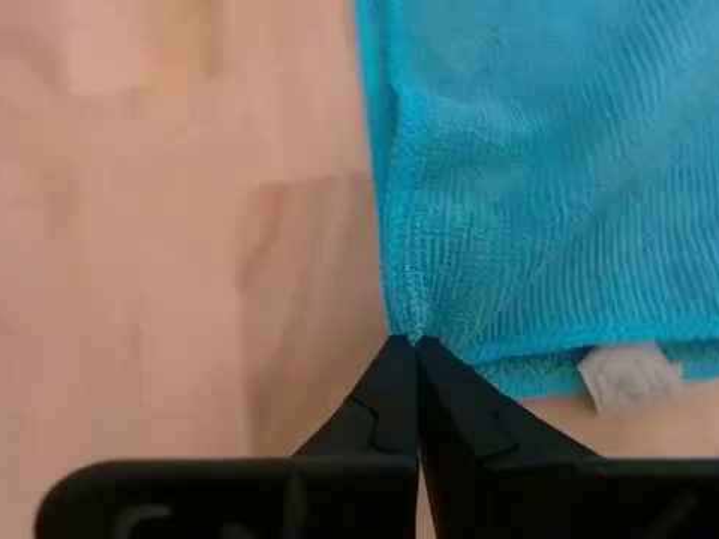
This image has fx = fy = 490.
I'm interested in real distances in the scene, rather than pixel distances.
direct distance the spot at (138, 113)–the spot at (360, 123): 0.06 m
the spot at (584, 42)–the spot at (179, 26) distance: 0.11 m
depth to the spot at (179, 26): 0.14 m
